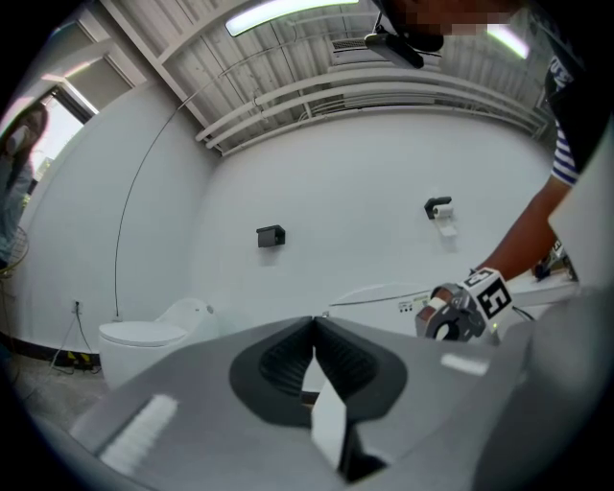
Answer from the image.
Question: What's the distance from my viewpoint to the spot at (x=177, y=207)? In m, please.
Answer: about 1.196 m

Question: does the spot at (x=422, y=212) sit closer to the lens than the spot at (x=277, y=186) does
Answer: yes

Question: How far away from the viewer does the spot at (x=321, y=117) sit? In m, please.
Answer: about 1.372 m

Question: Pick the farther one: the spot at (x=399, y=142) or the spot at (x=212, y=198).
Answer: the spot at (x=212, y=198)

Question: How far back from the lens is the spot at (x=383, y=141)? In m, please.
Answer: about 1.101 m

